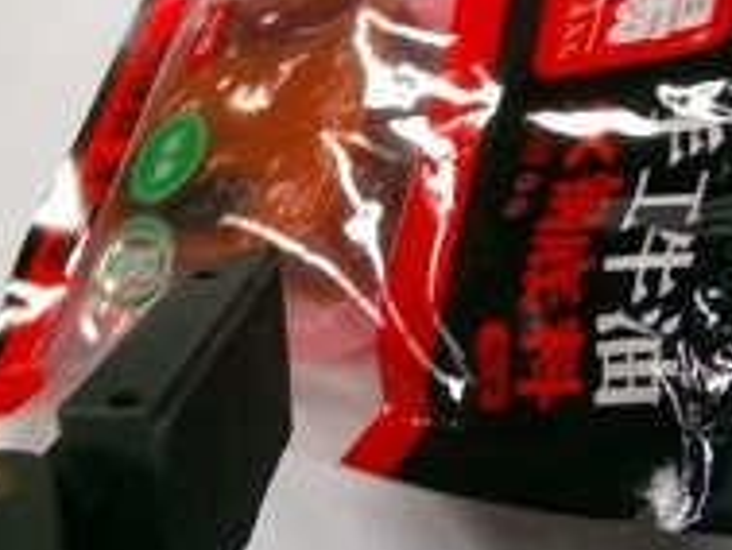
the spot at 524,180 observed depth (centimetres): 12
pixel of the packet: 513,164
the spot at 300,482 depth from viewpoint (centimetres): 14
